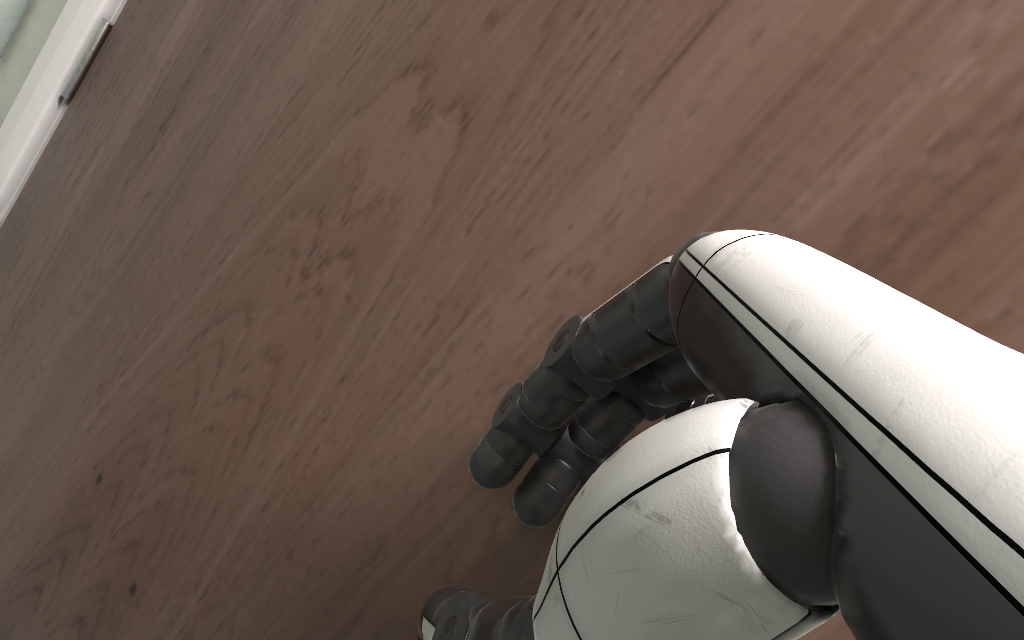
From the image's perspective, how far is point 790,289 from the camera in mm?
119

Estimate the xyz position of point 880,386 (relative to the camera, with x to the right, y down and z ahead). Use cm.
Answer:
(5.2, 0.9, 9.0)

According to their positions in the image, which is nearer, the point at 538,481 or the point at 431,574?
the point at 538,481

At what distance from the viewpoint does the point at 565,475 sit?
244 mm

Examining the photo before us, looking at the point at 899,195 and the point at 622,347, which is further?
the point at 899,195

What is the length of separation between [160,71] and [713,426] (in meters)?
0.609

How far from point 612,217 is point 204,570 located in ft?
1.122

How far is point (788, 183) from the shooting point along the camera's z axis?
0.833 ft

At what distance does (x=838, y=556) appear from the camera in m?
0.086

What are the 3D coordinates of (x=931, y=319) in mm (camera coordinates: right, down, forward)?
(66, 0, 99)

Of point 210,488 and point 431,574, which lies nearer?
point 431,574

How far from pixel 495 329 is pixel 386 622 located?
0.161m

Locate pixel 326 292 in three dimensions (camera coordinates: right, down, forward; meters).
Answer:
(-0.115, -0.017, 0.389)

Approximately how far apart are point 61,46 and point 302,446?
54.0cm

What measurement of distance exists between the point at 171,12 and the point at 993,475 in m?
0.669

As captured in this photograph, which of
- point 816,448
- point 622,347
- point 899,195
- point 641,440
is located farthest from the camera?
point 899,195

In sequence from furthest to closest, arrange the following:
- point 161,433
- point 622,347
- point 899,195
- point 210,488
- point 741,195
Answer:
point 161,433 → point 210,488 → point 741,195 → point 899,195 → point 622,347

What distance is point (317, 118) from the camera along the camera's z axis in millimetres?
423

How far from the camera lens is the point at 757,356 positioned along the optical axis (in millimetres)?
115

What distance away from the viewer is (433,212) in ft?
1.159

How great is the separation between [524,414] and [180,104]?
0.457 metres

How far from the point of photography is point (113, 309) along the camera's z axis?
1.724 feet

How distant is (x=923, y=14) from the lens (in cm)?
23.8
